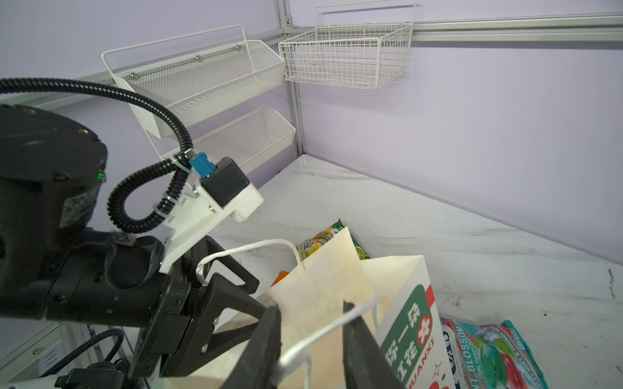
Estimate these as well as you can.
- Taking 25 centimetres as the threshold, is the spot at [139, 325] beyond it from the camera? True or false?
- false
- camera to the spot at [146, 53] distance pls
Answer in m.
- 0.440 metres
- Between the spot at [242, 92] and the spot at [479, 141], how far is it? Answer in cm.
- 55.9 centimetres
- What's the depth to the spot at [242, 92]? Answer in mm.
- 487 millimetres
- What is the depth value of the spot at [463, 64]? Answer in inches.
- 18.3 inches
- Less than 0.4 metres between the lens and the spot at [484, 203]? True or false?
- false
